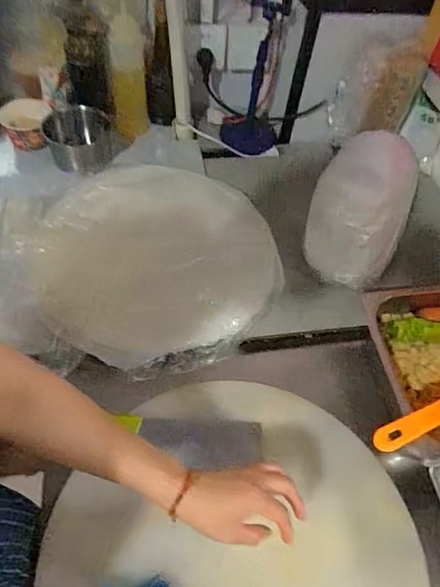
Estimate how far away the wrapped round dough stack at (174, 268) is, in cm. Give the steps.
Edge pixels: (34, 271), (283, 271)
Real span ≈ 41.2 cm
Span in pixels = 283 - 34 = 249 px
Focal length ≈ 450 px
Distance = focal length × real span / span in pixels = 450 × 41.2 / 249 = 74.5 cm
